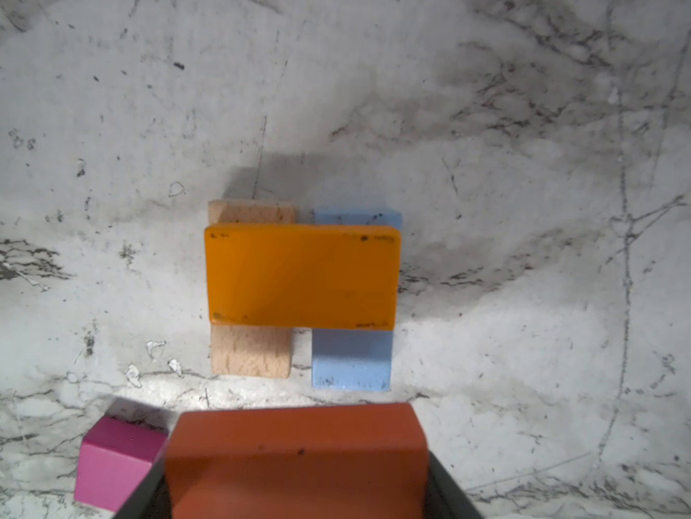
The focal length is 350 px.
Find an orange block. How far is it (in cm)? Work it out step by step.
Pixel: (314, 477)
Edges: (167, 484), (427, 473)
Span in the image = √((427 - 167)² + (484 - 473)²) = 260 px
Real span ≈ 6.0 cm
Distance = focal length · real span / span in the image = 350 · 6.0 / 260 = 8.1 cm
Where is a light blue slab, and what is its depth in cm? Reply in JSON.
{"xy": [353, 355], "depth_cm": 12.4}
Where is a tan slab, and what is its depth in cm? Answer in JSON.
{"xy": [252, 351], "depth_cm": 12.7}
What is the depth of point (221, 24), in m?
0.116
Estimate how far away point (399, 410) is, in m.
0.089
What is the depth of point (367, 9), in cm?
11.3
